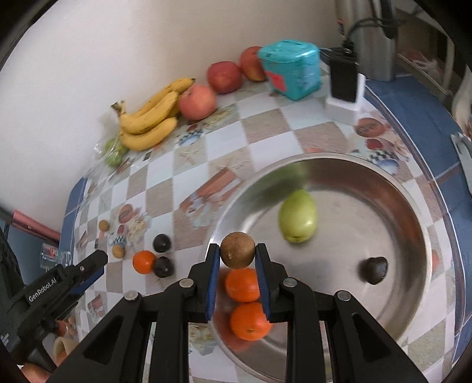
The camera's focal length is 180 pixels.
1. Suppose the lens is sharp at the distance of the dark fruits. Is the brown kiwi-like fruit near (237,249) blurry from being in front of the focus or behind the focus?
in front of the focus
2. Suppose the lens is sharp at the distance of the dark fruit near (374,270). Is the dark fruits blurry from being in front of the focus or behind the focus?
behind the focus
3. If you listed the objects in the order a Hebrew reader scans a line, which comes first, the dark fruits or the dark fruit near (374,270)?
the dark fruit
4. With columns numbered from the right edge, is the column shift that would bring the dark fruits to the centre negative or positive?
negative
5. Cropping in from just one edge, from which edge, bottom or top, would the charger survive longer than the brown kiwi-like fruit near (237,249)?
bottom
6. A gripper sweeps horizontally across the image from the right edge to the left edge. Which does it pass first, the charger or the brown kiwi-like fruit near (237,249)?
the charger
